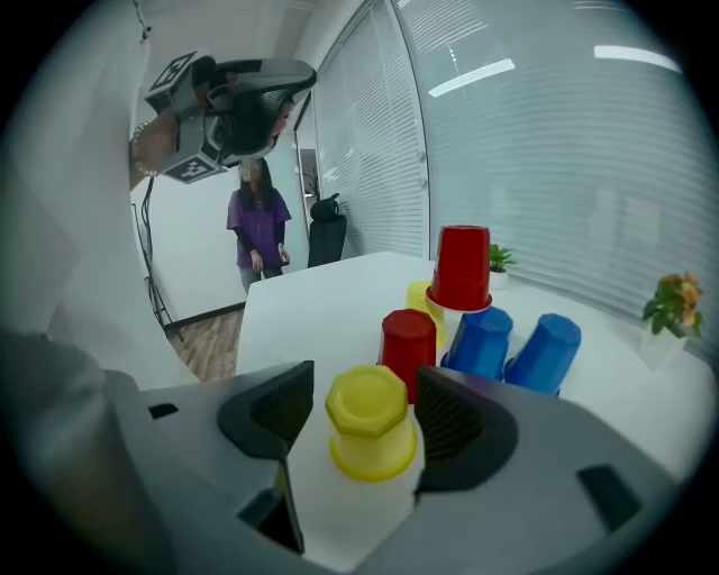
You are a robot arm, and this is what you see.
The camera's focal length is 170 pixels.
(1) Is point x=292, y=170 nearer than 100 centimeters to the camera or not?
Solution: no
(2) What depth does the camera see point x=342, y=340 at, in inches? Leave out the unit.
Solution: 9.9
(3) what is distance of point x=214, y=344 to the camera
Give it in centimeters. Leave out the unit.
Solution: 138.1
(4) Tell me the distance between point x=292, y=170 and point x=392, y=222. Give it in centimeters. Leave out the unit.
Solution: 188.2
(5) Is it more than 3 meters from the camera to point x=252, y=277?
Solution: no
